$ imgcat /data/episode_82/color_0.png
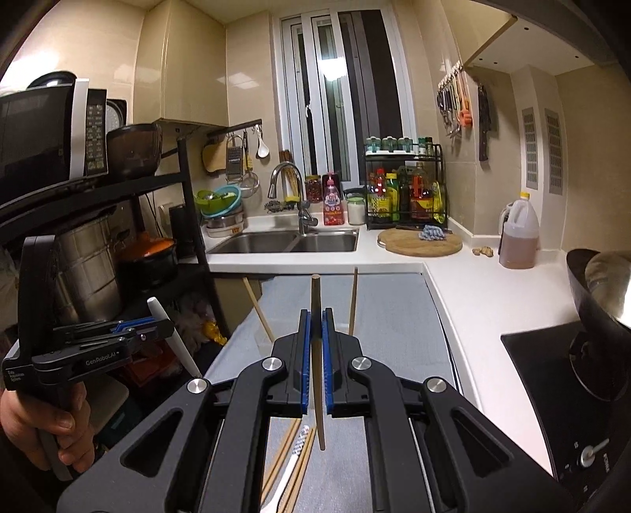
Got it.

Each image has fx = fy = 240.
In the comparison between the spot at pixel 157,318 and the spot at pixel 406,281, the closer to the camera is the spot at pixel 157,318.
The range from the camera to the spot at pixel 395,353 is 17.4 inches.
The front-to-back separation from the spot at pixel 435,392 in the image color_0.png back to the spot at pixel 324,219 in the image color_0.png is 47.8 inches.
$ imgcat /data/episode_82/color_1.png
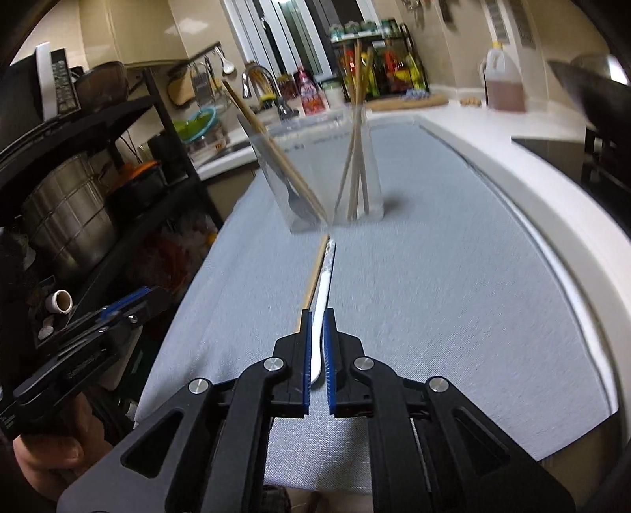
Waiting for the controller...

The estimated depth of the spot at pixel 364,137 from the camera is 9.9 inches.
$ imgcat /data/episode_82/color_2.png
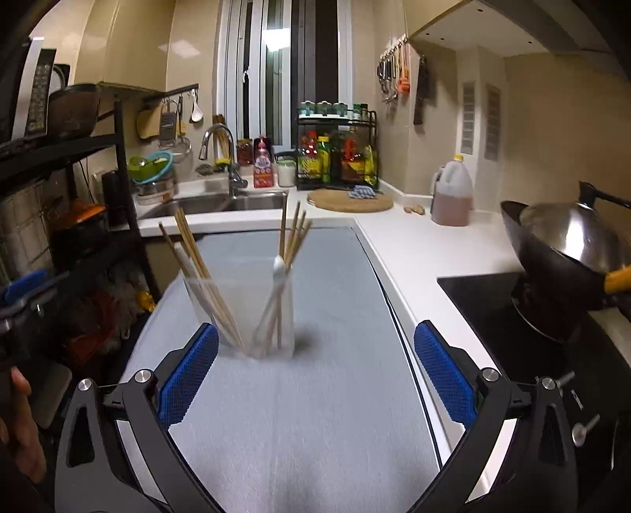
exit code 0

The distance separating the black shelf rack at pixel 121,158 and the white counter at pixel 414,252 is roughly 38.2 inches.
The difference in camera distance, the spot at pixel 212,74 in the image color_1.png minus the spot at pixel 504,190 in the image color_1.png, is 28.6 inches.
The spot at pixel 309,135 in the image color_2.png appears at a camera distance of 41.5 inches.
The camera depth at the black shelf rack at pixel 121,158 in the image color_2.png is 22.8 inches.
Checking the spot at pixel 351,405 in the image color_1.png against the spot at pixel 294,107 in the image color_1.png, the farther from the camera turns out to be the spot at pixel 294,107 in the image color_1.png.
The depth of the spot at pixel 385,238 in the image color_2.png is 24.8 inches.
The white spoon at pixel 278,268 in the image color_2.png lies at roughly 11.0 inches from the camera.
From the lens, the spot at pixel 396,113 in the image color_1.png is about 25.1 inches away.
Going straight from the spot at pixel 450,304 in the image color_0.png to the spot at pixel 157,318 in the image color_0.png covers 22.0 inches.
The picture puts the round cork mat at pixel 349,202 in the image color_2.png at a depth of 34.8 inches.
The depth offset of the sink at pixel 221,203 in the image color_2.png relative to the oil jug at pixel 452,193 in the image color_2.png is 15.2 inches.
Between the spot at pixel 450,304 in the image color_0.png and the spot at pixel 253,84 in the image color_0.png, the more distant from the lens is the spot at pixel 253,84 in the image color_0.png.
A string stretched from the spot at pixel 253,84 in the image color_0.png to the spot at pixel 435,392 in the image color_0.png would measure 61.4 inches.
